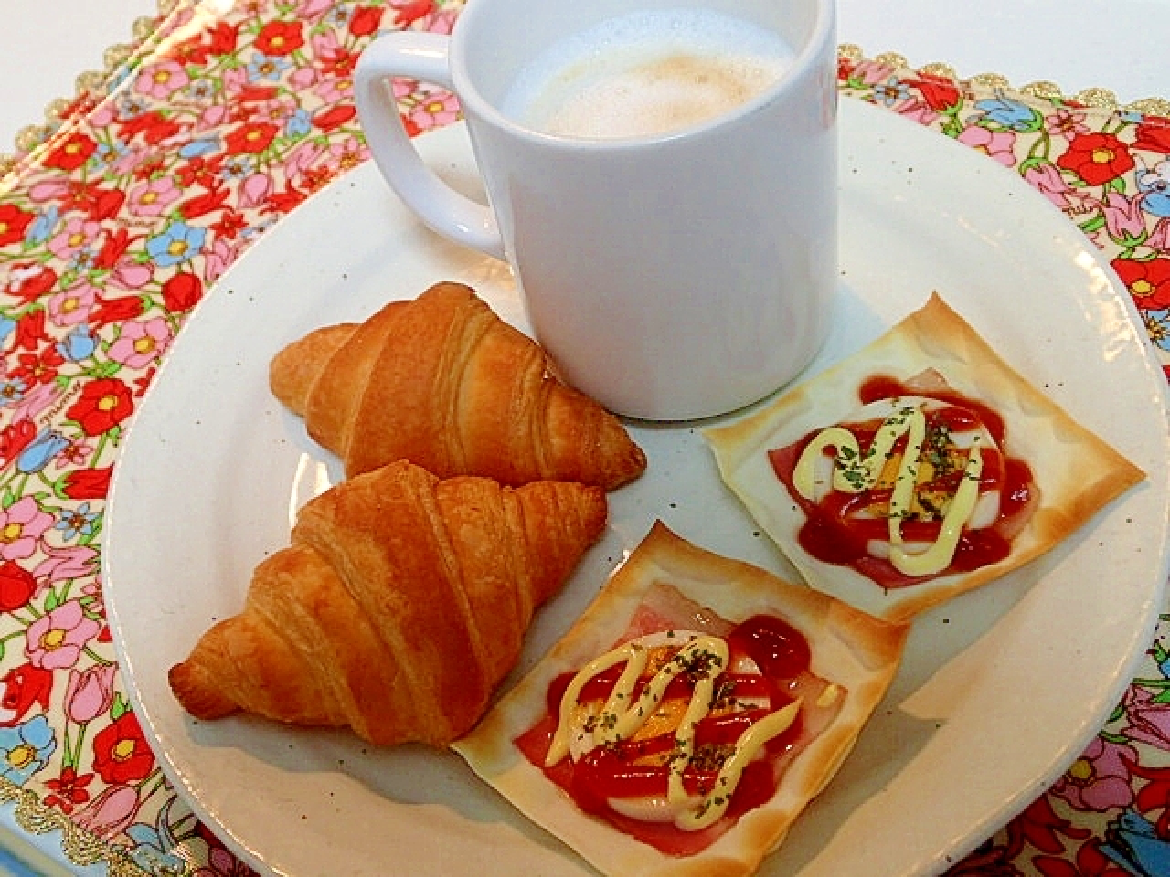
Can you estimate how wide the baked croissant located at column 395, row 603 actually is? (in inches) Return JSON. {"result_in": 2.3}
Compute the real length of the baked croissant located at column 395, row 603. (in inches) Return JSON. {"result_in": 3.9}
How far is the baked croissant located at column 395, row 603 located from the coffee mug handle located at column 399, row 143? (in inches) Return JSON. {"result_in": 5.0}
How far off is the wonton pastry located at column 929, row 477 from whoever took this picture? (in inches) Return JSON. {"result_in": 15.6}
